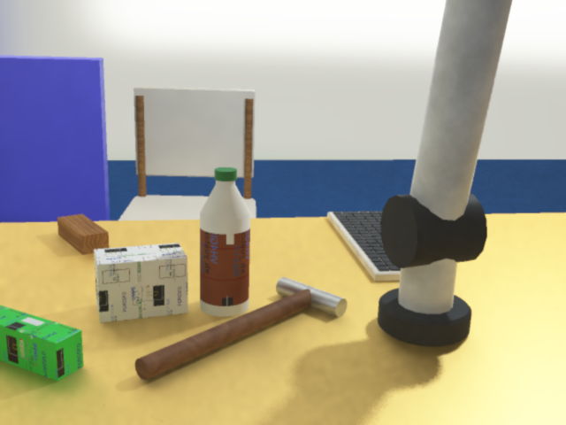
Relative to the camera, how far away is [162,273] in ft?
2.843

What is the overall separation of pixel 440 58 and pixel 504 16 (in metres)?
0.079

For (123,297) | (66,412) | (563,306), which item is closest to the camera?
(66,412)

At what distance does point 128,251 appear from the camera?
34.96 inches

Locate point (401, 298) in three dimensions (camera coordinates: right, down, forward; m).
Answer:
(0.156, 0.113, 0.854)

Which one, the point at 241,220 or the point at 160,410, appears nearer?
the point at 160,410

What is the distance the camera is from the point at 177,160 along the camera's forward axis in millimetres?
2333

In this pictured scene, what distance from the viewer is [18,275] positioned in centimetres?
100.5

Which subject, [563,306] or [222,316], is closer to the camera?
[222,316]

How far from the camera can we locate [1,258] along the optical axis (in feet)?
3.523

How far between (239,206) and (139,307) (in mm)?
189

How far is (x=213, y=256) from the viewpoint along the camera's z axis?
2.844 feet

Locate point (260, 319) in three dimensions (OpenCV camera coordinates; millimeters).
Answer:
(-29, 137, 840)

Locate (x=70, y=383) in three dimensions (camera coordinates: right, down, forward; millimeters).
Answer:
(-232, 186, 710)

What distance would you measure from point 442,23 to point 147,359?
1.634 ft

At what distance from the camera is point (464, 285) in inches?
40.42

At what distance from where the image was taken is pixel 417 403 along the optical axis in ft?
2.282

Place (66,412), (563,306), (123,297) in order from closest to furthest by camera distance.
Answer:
(66,412), (123,297), (563,306)

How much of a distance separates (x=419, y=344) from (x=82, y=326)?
0.433 metres

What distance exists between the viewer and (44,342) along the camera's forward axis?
2.326ft

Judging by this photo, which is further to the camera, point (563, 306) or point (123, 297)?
point (563, 306)

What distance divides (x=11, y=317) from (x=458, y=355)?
1.756 feet

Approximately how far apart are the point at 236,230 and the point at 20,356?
299 mm
